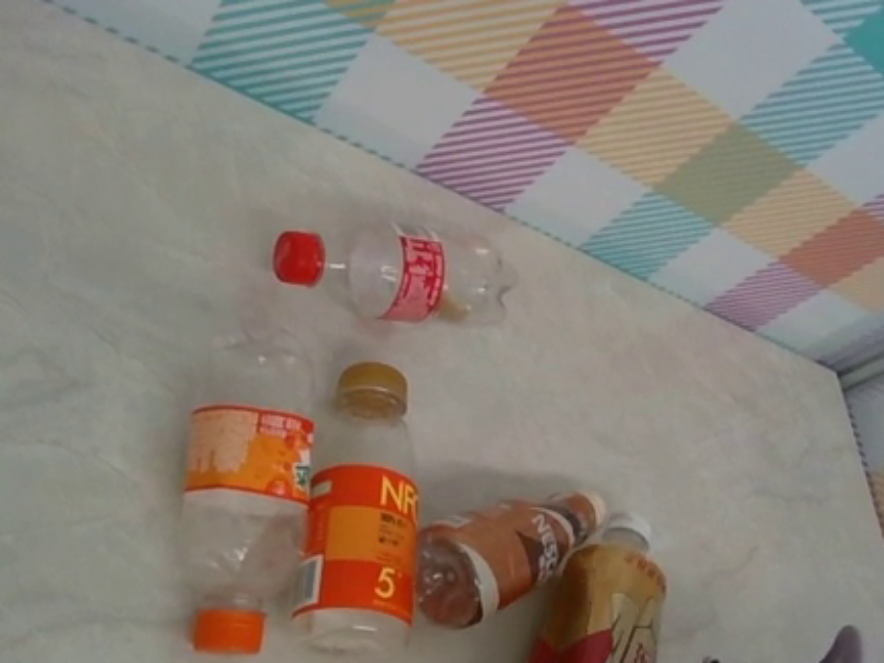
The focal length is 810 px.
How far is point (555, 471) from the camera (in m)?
0.573
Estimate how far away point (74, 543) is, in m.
0.359
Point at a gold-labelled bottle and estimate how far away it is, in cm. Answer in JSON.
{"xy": [604, 619], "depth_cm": 46.3}
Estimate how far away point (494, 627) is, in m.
0.485
